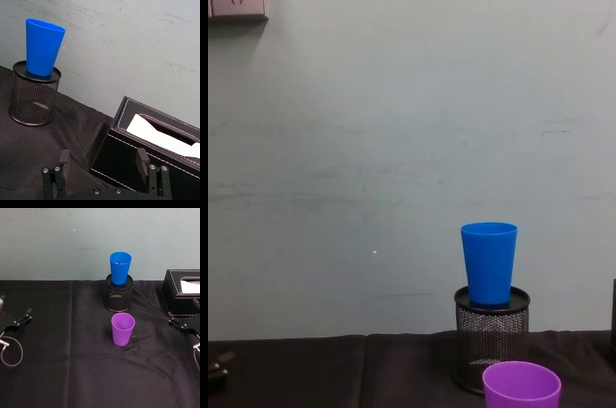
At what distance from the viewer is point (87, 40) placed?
667mm

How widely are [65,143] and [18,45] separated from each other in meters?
0.660

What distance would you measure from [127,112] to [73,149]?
0.117 m

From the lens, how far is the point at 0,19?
730mm

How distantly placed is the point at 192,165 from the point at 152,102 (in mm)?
509

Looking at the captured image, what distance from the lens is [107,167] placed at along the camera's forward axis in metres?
0.247

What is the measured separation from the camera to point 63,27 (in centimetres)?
67.1

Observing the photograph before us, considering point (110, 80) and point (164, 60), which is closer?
point (164, 60)

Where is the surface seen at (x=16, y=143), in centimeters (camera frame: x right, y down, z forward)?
(-13.6, 7.0, 25.9)

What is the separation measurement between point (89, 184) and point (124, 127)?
0.338ft

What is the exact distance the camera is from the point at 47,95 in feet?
0.934

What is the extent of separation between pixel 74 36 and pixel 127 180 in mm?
593

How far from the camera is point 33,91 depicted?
267 mm

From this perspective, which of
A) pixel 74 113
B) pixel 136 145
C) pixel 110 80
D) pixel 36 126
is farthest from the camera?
pixel 110 80

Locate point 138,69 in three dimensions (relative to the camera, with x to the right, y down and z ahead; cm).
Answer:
(15.3, -12.0, 66.2)

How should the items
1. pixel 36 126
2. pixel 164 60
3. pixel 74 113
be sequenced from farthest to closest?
1. pixel 164 60
2. pixel 74 113
3. pixel 36 126

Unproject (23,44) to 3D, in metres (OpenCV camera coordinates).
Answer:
(-0.362, -0.260, 0.750)

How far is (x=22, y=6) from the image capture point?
68.1 cm

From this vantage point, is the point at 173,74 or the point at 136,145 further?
the point at 173,74

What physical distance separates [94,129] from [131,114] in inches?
4.70

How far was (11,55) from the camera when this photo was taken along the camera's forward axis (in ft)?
2.593

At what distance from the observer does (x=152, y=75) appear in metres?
0.657

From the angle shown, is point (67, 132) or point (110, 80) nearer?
point (67, 132)
